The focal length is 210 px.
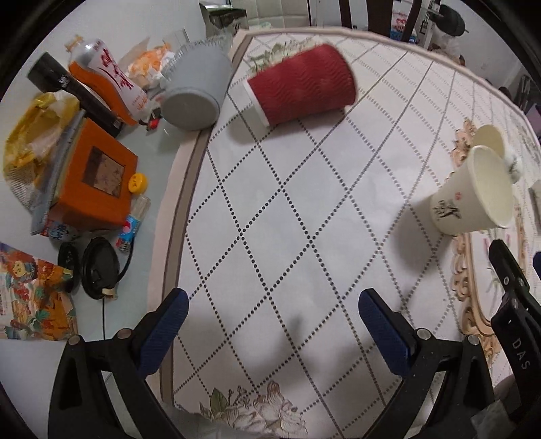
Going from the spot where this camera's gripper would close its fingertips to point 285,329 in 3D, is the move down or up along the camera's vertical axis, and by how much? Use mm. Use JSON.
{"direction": "down", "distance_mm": 62}

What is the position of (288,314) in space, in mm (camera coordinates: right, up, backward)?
(16, -82, -185)

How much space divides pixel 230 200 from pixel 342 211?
0.385 feet

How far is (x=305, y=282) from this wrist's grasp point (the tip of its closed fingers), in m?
0.069

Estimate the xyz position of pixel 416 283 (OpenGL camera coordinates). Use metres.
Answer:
(0.149, -0.056, -0.170)

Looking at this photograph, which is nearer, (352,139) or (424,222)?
(424,222)

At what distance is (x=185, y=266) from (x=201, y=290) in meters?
0.032

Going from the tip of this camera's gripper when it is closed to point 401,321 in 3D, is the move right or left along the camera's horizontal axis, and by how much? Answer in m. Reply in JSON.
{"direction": "right", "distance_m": 0.059}

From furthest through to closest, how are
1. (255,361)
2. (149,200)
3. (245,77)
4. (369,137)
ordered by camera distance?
(245,77) → (149,200) → (369,137) → (255,361)

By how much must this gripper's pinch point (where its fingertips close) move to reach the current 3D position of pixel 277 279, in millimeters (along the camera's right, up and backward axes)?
(6, -13, -64)

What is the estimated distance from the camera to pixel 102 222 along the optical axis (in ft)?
0.660

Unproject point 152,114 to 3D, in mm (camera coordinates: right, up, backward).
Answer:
(-208, 200, -277)

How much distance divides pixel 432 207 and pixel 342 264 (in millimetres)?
125

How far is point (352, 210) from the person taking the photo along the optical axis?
19.8 cm

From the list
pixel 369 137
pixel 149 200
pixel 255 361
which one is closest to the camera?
pixel 255 361

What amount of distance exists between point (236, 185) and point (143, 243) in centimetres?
14.5

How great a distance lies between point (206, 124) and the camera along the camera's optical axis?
24.1 centimetres

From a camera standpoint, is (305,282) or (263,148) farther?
(263,148)

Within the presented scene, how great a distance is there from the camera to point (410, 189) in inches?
7.56

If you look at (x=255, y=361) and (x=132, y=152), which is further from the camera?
(x=132, y=152)

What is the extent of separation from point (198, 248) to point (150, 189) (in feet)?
0.405

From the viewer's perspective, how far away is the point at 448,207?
14.7cm

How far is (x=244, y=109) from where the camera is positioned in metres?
0.249

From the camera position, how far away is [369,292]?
0.328 feet

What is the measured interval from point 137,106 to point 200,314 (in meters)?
0.350

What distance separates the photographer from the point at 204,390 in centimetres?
17.5

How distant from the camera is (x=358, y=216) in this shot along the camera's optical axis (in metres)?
0.196
